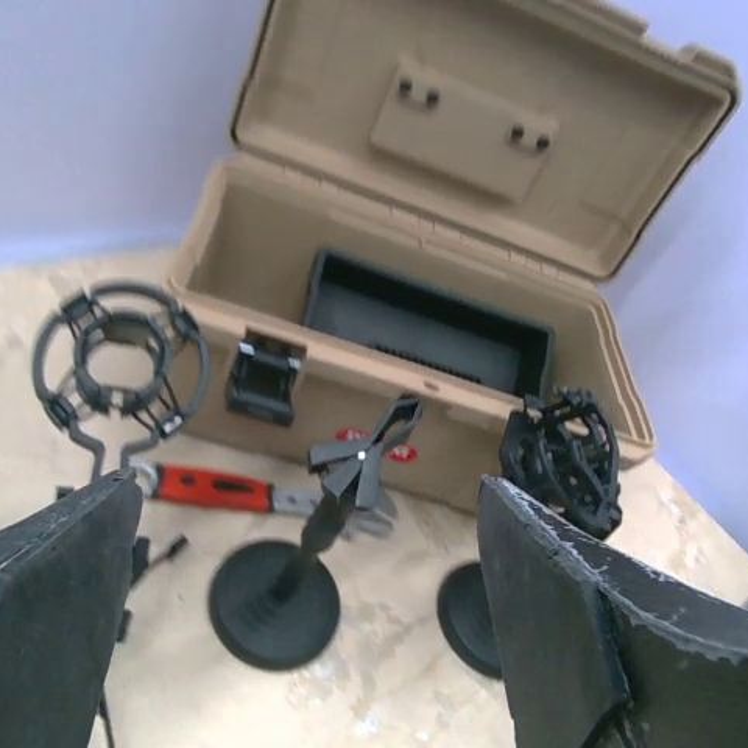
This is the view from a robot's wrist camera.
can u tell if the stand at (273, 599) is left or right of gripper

With respect to the fingers, the stand at (273, 599) is located on the left.

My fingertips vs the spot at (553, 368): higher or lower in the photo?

In the photo, the fingertips appear lower than the spot at (553, 368).

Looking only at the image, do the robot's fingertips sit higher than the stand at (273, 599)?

Yes.

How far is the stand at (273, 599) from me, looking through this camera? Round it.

Along the camera's viewing axis, the stand at (273, 599) is 54 centimeters out.

